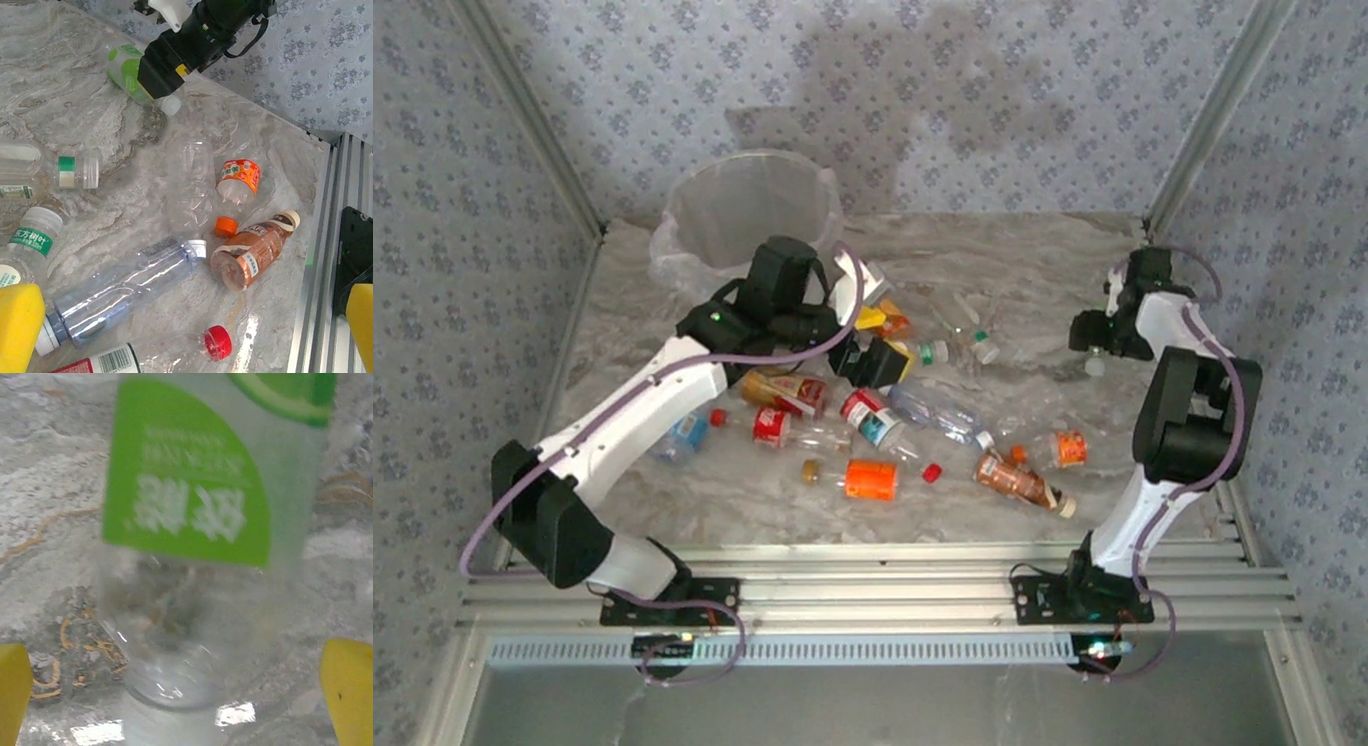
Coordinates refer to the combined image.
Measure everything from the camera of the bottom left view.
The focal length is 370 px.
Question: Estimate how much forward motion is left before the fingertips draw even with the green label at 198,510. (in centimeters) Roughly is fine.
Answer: 1 centimeter

